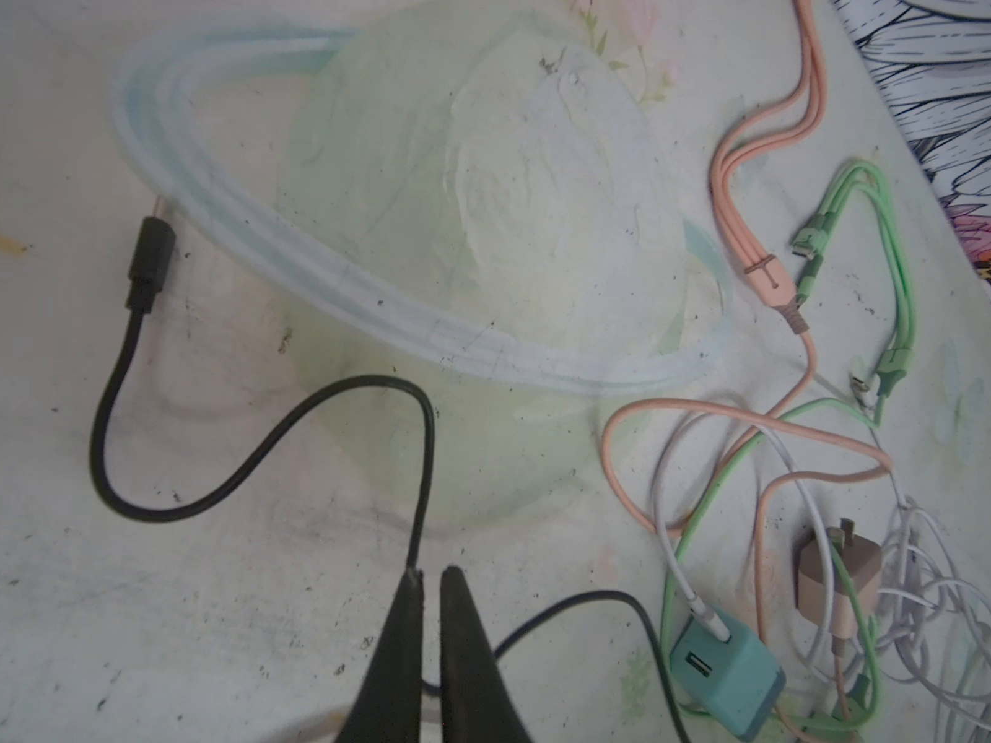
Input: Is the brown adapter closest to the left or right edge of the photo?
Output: right
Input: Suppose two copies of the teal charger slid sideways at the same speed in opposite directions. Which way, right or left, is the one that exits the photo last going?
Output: left
